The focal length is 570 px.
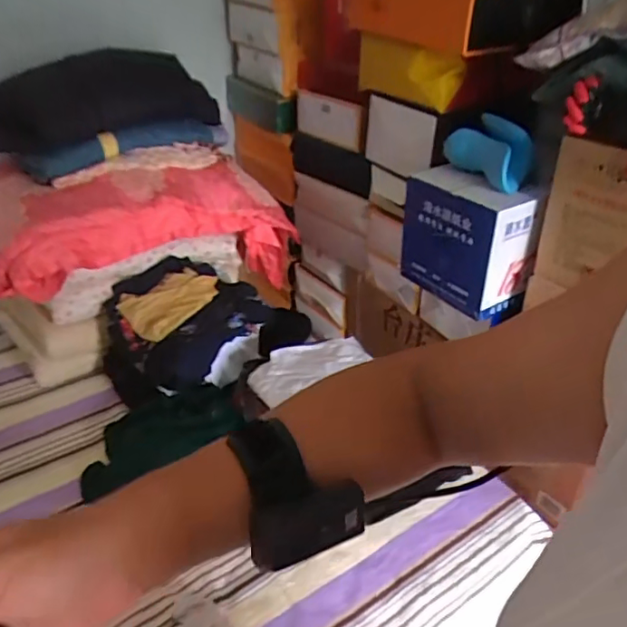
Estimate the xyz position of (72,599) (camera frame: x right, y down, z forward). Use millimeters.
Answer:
(-120, 142, 282)

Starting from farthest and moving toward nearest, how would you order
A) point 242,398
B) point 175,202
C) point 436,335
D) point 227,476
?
point 436,335 > point 175,202 > point 242,398 > point 227,476

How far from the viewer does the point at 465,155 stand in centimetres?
120.5

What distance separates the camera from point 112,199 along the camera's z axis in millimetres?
1305

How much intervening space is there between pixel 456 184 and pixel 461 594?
0.795 meters

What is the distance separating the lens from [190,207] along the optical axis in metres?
1.431

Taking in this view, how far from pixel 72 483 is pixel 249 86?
1.191 m

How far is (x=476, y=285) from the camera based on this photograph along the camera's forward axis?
116.6 cm

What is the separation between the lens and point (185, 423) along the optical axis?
1214 mm

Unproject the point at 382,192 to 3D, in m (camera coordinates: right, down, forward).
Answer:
(0.170, -0.296, 1.387)

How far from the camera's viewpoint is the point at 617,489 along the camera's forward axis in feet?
0.782

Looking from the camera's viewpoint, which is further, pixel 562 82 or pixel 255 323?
pixel 255 323

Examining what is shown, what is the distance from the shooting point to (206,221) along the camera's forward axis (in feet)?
4.932

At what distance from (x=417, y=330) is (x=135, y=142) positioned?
889mm

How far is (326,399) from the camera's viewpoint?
1.265 feet

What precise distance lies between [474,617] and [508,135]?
36.41 inches

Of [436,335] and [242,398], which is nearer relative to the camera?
[242,398]

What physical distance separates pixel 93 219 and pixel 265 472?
1102mm

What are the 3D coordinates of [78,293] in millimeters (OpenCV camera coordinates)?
(-558, -48, 1346)

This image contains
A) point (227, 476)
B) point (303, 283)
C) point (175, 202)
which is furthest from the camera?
point (303, 283)

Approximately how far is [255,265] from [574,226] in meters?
0.944

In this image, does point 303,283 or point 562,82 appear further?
point 303,283

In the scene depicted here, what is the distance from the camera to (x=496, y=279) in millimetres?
1162
